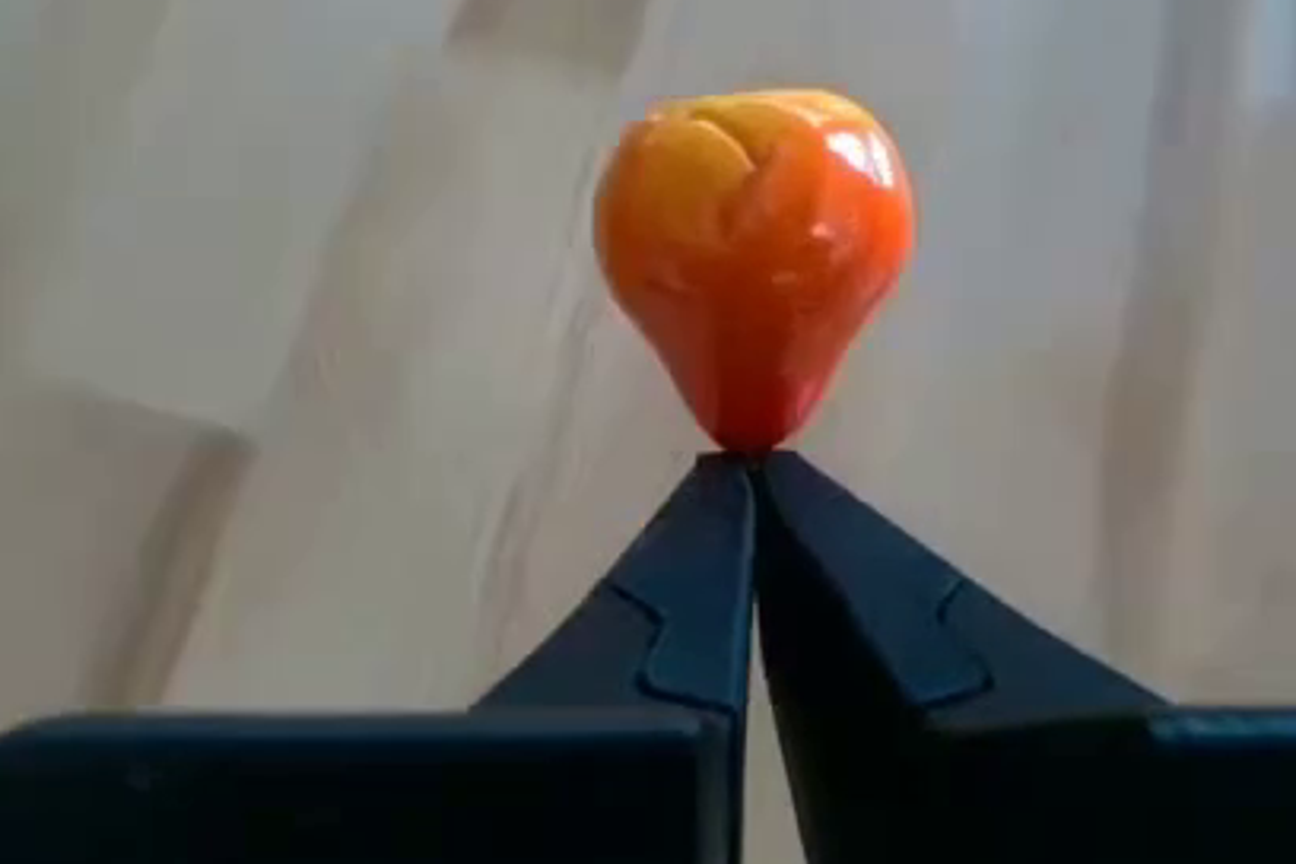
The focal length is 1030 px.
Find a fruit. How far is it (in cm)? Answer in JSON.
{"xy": [754, 198], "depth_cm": 9.4}
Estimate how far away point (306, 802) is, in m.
0.034
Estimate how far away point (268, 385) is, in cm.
15.7
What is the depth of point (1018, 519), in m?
0.146
